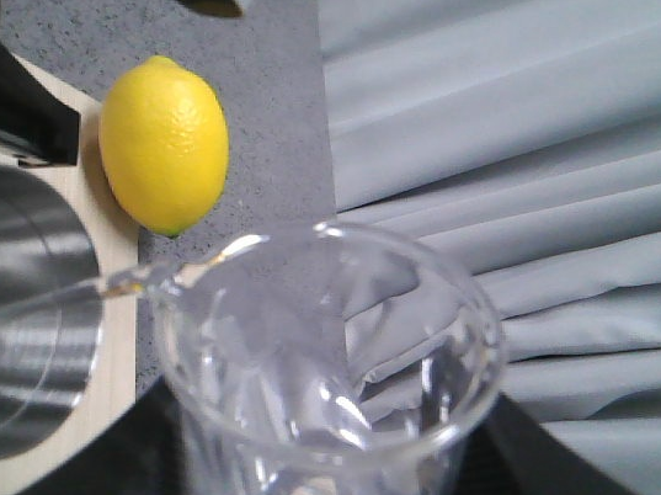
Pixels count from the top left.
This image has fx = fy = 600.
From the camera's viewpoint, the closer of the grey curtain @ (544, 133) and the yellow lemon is the yellow lemon.
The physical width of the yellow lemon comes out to 2.6 inches.
